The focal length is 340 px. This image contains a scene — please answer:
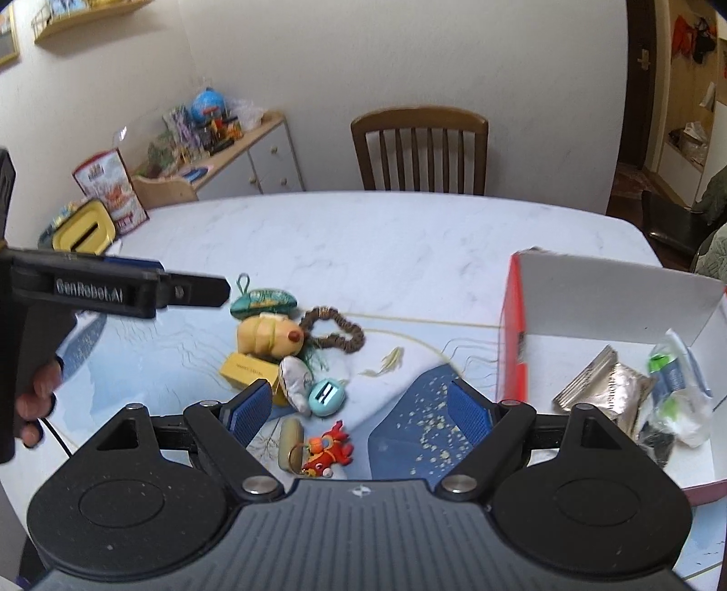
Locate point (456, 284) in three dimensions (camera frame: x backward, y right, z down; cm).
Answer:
(-41.9, 12.2, -2.5)

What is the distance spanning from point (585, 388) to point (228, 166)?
3.269 feet

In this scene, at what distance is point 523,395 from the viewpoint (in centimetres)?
19.0

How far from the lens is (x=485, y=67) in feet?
2.83

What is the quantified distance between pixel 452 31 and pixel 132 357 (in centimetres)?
120.6

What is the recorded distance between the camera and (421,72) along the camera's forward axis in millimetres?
937

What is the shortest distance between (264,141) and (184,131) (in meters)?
0.32

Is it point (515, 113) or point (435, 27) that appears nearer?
point (435, 27)

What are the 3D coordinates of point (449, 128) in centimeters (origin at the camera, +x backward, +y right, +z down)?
(-95.3, 28.2, -55.7)

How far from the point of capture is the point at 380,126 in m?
1.01

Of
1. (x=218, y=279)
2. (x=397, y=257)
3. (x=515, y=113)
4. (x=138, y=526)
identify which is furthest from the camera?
(x=515, y=113)

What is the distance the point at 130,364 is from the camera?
0.41 metres

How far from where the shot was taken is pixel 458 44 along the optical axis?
2.729 feet

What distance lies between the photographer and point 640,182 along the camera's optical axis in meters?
1.93

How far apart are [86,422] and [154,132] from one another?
36.94 inches

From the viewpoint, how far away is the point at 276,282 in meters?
0.48

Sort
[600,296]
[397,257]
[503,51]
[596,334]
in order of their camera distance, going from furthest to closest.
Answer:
[503,51] > [397,257] > [596,334] > [600,296]

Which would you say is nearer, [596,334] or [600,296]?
[600,296]

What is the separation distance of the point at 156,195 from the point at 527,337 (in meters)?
0.93

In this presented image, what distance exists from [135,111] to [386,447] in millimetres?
1215

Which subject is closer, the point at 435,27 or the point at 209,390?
the point at 209,390

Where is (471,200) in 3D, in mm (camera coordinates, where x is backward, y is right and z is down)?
(-553, 194, -180)

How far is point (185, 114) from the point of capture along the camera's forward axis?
3.353 feet
